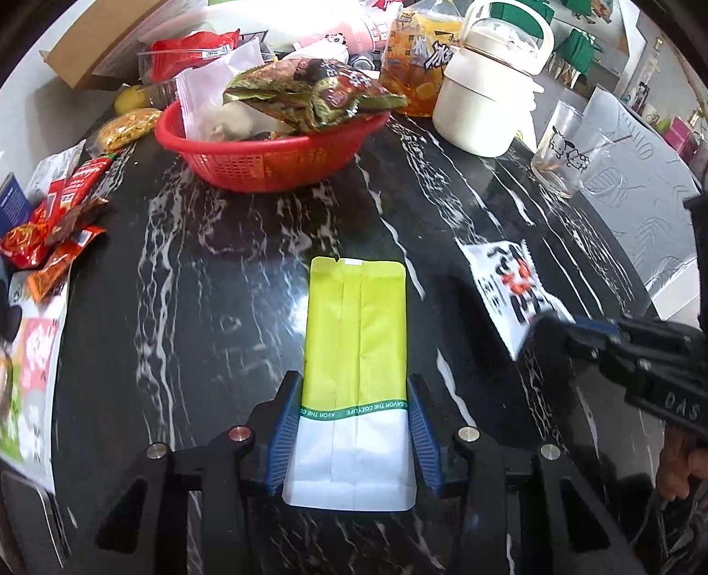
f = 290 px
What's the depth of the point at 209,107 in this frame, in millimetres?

146 mm

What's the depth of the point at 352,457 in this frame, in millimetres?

97 mm

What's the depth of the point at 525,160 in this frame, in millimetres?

313 mm

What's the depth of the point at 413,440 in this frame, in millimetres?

102 mm

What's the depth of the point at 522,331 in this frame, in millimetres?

123 mm

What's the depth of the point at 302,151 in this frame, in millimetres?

145 mm

